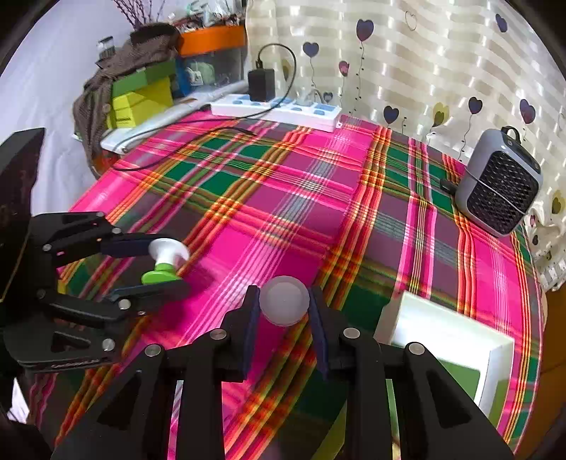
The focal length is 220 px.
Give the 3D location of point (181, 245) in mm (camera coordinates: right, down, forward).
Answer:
(-73, 6, 148)

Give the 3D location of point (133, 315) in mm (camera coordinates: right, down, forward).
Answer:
(-87, 46, 100)

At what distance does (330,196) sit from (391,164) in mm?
130

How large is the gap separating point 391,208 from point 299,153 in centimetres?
14.2

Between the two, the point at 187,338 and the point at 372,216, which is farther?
the point at 372,216

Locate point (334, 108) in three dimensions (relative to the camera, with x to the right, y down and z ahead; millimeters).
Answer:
(97, -236, 340)

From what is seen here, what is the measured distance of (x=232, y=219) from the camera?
0.696 ft

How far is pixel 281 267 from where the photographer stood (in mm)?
182

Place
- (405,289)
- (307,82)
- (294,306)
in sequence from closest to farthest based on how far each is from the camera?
(294,306) → (405,289) → (307,82)

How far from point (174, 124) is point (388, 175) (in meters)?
0.418

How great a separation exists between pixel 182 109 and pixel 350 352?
58.4cm

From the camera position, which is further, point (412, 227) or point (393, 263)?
point (412, 227)

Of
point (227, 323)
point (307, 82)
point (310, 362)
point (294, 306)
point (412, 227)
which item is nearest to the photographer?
point (227, 323)

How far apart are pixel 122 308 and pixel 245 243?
0.400 feet

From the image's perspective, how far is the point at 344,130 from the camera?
333 mm

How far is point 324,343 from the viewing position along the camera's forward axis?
0.077 metres

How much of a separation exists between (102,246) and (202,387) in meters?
0.130

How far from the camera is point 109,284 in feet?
0.544

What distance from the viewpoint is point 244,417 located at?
0.110m

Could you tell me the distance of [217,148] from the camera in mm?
296

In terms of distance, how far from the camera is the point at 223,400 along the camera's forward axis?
11.7cm

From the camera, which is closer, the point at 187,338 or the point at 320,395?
the point at 320,395

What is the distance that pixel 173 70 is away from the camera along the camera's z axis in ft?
1.306
